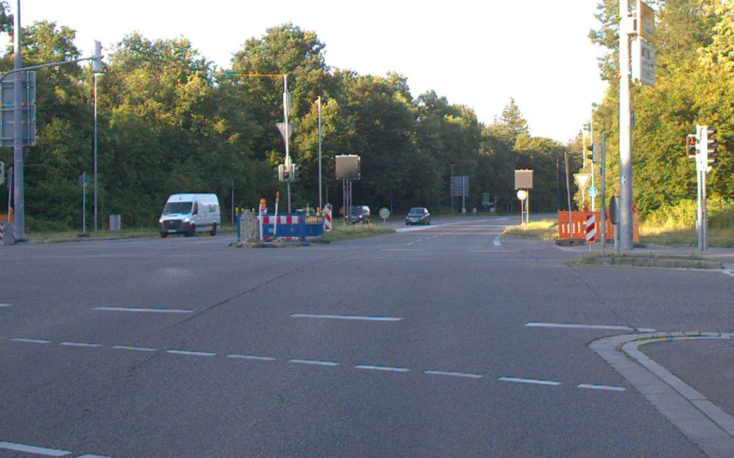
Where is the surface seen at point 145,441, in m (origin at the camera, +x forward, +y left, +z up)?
(7.23, 1.36, -1.26)

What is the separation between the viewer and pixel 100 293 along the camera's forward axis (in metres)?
18.1

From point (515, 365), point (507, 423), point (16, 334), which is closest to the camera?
point (507, 423)

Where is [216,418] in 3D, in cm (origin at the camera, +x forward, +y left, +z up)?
(787, 101, -123)

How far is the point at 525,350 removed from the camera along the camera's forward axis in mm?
10976

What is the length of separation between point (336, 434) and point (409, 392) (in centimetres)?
148

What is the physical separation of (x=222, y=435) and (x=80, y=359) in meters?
3.85

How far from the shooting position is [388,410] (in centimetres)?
806

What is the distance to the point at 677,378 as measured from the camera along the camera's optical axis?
922cm

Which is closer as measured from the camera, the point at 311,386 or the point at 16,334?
the point at 311,386

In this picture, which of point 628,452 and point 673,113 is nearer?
point 628,452

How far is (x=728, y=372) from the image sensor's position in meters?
9.61

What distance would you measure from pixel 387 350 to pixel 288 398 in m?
2.57

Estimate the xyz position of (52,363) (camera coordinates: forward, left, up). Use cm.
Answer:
(1080, 289, -118)

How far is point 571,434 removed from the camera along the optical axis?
7.34 metres

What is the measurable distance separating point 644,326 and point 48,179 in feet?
237

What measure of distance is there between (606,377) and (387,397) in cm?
199

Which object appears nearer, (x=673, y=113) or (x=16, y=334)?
(x=16, y=334)

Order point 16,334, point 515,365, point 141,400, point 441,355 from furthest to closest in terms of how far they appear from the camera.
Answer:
point 16,334 → point 441,355 → point 515,365 → point 141,400

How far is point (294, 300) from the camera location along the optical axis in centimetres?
1645

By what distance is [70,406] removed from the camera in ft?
27.9

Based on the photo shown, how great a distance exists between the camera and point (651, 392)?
28.6 ft

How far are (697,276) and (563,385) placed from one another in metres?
11.1
